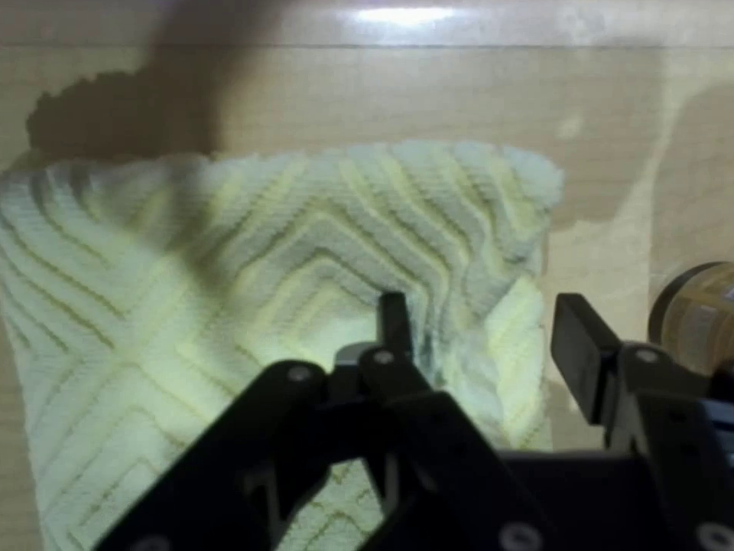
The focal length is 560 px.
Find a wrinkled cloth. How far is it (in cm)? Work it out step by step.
Location: (145, 328)
Edge pixels: (16, 366), (543, 263)
Apparent size = √((543 − 16)² + (366 − 263)²) = 537 px
Real size ≈ 15.6 cm
Depth = focal length × real size / apparent size = 560 × 15.6 / 537 = 16.3 cm
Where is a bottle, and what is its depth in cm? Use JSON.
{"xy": [725, 314], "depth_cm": 16.1}
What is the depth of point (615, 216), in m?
0.195
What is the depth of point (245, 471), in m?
0.090
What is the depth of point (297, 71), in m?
0.186
